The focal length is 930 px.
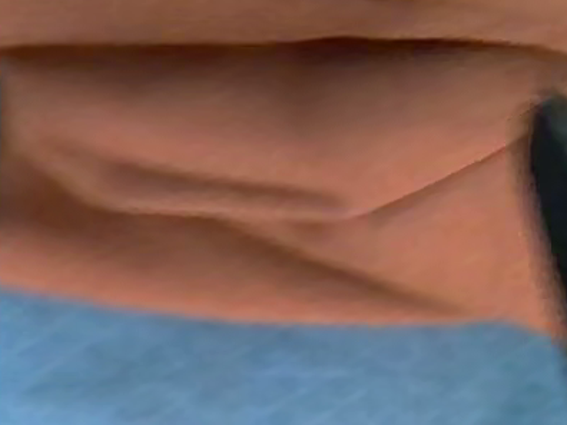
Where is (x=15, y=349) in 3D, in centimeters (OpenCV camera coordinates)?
(-5.7, 2.9, 19.5)

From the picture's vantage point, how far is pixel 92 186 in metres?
0.174

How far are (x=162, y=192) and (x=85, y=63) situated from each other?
0.094ft

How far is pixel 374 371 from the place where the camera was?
219 millimetres

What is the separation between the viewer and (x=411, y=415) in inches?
8.77

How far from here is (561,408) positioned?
0.763 feet

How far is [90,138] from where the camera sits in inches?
6.68

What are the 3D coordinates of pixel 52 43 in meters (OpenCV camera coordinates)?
(-0.043, -0.031, 0.166)

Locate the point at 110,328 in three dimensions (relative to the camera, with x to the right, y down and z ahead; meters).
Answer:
(-0.038, 0.025, 0.201)

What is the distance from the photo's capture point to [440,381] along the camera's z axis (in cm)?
22.4

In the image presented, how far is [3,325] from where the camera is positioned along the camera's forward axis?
0.194 m

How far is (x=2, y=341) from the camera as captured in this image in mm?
194

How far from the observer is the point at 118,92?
0.171 m
